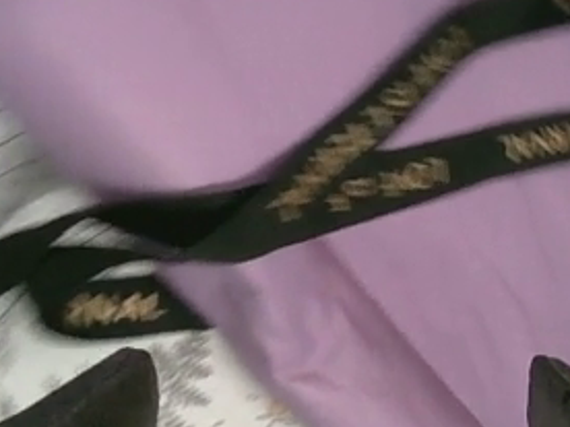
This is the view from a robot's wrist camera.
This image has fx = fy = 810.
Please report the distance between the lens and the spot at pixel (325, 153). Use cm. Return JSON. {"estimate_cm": 29.1}
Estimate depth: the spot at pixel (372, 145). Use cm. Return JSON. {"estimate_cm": 30.6}
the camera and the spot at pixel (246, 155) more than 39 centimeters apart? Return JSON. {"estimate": false}
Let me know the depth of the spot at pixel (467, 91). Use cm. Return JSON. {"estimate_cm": 33.8}
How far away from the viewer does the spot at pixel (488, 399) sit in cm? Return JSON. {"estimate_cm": 32.7}
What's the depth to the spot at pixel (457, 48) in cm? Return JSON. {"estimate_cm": 33.1}
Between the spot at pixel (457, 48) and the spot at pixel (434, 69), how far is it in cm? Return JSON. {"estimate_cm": 1.6}
